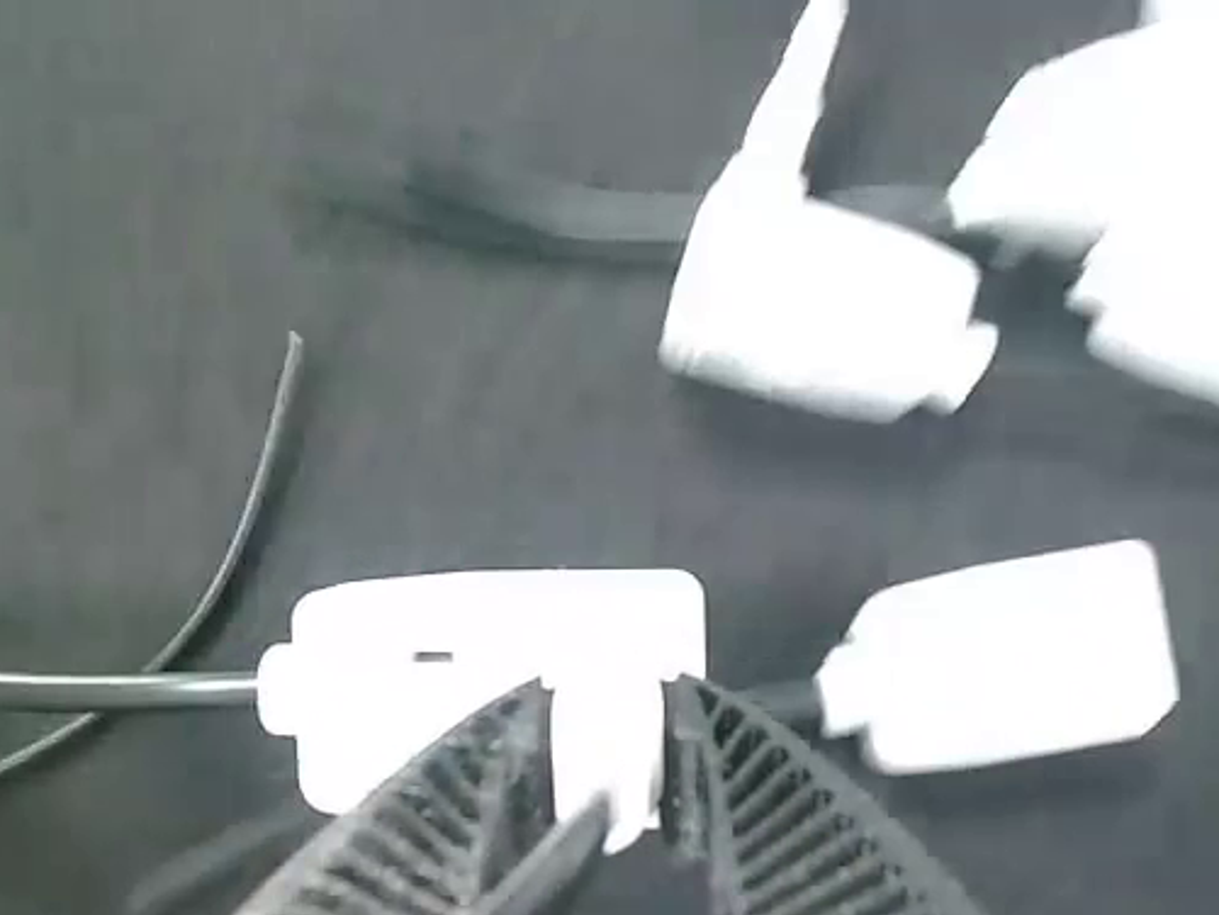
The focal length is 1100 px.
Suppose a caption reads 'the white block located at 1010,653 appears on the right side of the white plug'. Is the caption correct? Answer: yes
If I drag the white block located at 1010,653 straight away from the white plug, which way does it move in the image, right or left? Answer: right
